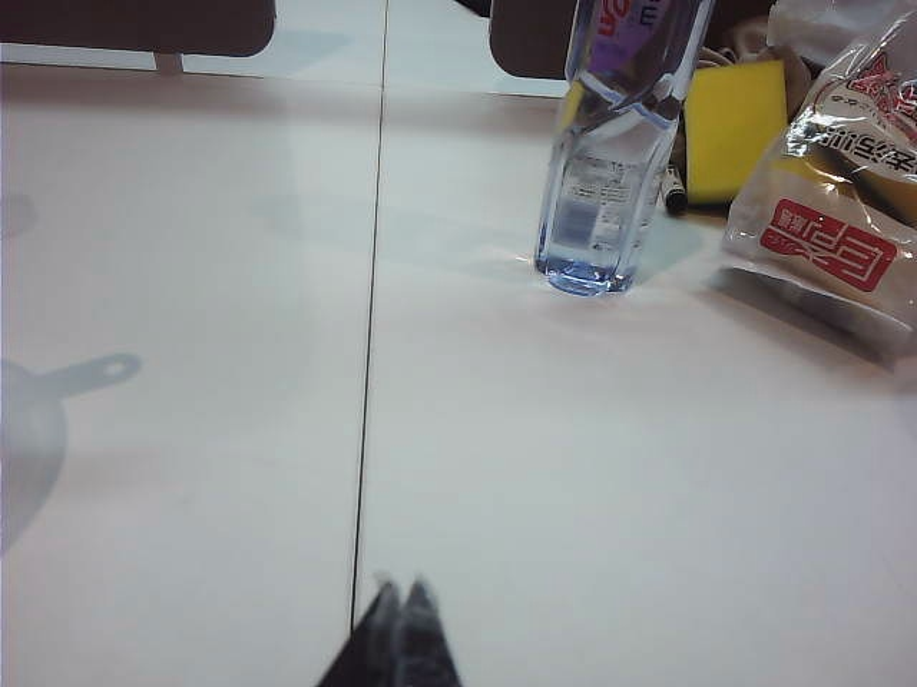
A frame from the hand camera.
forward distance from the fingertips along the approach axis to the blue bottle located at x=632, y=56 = 27 centimeters.
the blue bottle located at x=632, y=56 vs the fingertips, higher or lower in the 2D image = Higher.
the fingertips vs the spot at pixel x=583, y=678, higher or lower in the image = Higher.
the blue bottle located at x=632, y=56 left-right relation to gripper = Right.
